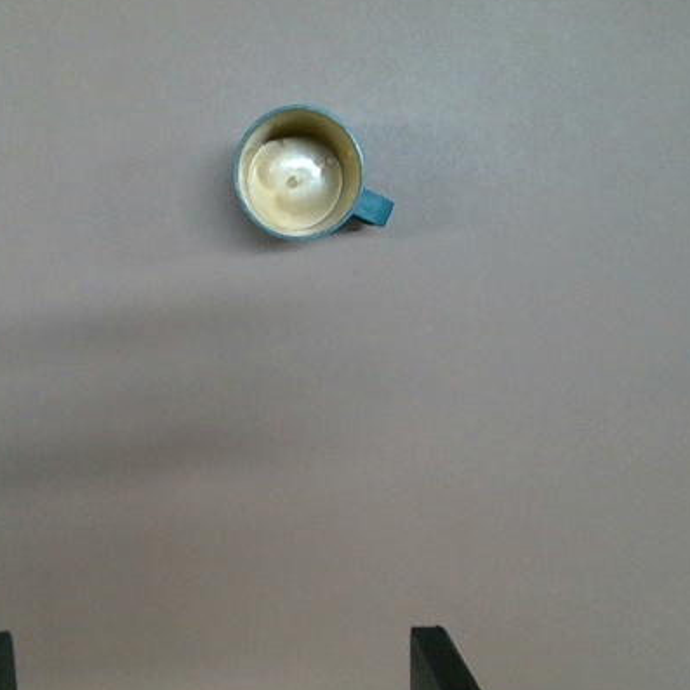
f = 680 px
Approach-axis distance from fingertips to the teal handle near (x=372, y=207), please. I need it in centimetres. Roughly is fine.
34 centimetres ahead.

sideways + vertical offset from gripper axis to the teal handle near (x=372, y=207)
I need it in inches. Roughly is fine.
It's 4 inches right and 6 inches up.

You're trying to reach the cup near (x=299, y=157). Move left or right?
For the cup near (x=299, y=157), it's right.

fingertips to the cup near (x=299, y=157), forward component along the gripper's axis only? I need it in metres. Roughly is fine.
Looks like 0.36 metres.

